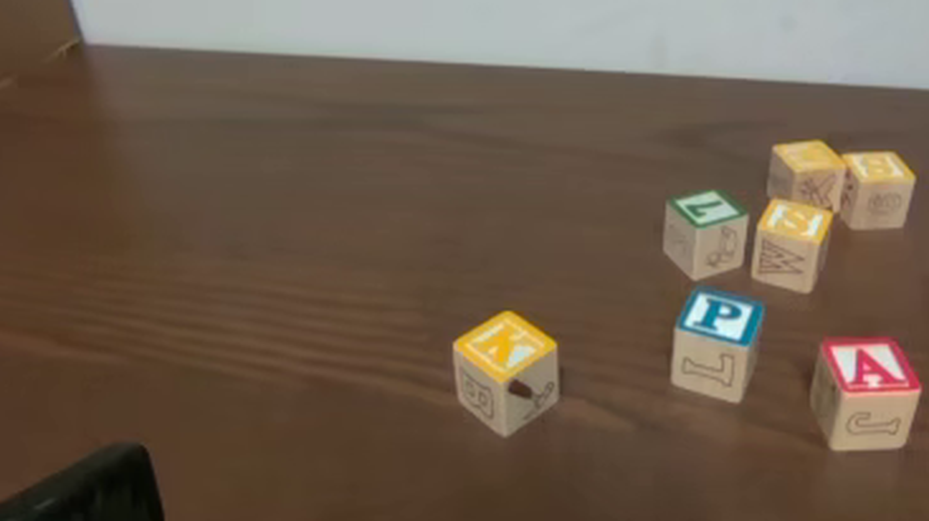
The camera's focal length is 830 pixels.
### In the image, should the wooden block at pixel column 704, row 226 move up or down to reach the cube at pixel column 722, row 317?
Down.

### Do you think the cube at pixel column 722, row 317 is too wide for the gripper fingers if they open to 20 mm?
Yes.

